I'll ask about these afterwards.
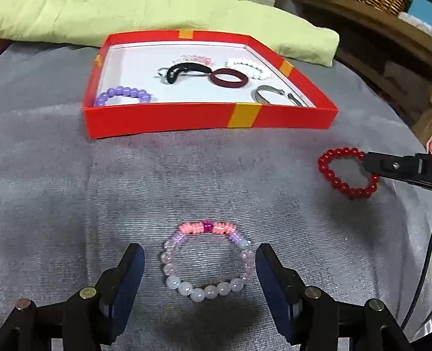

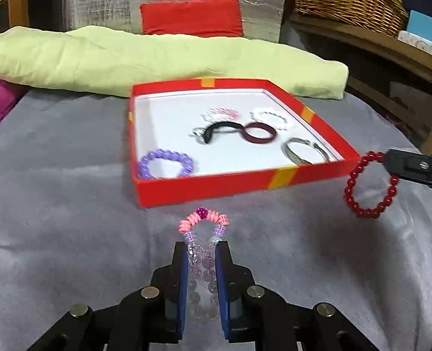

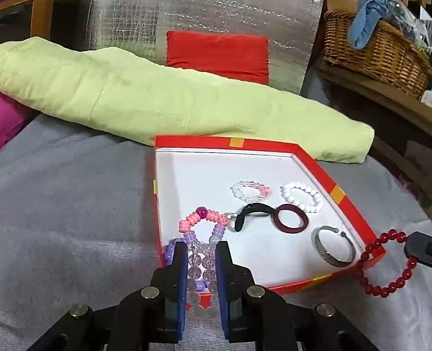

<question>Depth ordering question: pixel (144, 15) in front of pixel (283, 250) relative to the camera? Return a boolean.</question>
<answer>False</answer>
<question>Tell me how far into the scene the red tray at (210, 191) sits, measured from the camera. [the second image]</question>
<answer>Approximately 20.3 centimeters</answer>
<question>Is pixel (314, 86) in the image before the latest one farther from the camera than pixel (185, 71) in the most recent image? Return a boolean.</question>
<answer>False</answer>
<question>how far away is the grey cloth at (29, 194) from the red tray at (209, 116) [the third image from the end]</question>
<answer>Approximately 15.7 centimeters</answer>
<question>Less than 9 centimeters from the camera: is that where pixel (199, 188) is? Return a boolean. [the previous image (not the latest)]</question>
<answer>False</answer>
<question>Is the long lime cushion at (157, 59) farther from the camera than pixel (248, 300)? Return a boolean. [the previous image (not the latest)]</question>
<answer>True</answer>
